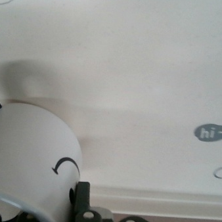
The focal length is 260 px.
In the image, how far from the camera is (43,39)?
0.527 ft

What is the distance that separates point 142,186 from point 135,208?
0.023 meters

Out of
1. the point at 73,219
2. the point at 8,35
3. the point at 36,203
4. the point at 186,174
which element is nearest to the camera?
the point at 36,203

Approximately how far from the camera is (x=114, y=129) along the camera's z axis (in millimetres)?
194

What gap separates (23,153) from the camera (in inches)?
4.75

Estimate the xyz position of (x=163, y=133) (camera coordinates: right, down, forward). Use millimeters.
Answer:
(40, 17, 200)

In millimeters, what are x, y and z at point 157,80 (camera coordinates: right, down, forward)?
(32, -21, 180)

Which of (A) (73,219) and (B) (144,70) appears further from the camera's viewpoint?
(B) (144,70)

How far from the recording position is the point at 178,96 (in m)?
0.187

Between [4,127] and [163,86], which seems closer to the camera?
[4,127]

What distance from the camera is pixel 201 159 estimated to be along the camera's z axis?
213 mm

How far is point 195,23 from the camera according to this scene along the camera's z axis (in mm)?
164

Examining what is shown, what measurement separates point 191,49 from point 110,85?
0.058 metres

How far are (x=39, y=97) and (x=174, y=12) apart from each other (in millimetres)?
105

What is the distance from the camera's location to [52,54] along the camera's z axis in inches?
6.51

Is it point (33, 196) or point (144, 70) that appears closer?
point (33, 196)

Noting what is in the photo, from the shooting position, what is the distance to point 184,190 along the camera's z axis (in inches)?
8.96

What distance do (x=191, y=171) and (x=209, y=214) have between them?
0.159ft

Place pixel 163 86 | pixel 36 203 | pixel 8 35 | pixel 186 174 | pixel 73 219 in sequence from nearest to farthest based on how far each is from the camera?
1. pixel 36 203
2. pixel 73 219
3. pixel 8 35
4. pixel 163 86
5. pixel 186 174

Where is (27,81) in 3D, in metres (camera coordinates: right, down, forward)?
(-0.058, -0.020, 0.172)

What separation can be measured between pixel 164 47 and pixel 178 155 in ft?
0.295

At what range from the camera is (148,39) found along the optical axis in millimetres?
166

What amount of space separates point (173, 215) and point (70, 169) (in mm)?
129
